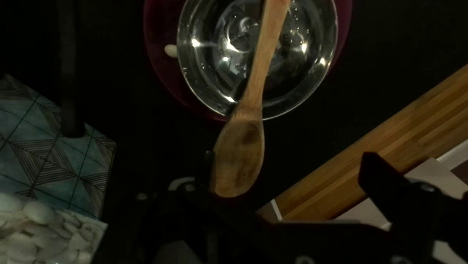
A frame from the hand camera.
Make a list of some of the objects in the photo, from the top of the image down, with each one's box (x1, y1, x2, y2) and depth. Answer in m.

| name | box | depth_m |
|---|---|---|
| dark red plate | [143, 0, 352, 121] | 0.225 |
| white pebble | [165, 44, 178, 58] | 0.241 |
| blue patterned tile | [0, 99, 34, 118] | 0.218 |
| blue patterned tile | [23, 103, 58, 136] | 0.226 |
| blue patterned tile | [0, 110, 21, 140] | 0.202 |
| blue patterned tile | [9, 121, 55, 142] | 0.209 |
| blue patterned tile | [58, 136, 91, 154] | 0.252 |
| blue patterned tile | [56, 140, 85, 175] | 0.236 |
| blue patterned tile | [0, 143, 32, 186] | 0.182 |
| blue patterned tile | [79, 156, 108, 177] | 0.244 |
| blue patterned tile | [0, 174, 30, 193] | 0.173 |
| blue patterned tile | [34, 177, 78, 201] | 0.205 |
| blue patterned tile | [71, 180, 94, 212] | 0.215 |
| blue patterned tile | [33, 189, 68, 210] | 0.195 |
| white pebble | [0, 192, 24, 212] | 0.146 |
| white pebble | [23, 201, 56, 224] | 0.154 |
| white pebble | [24, 225, 58, 238] | 0.149 |
| white pebble | [7, 233, 37, 263] | 0.148 |

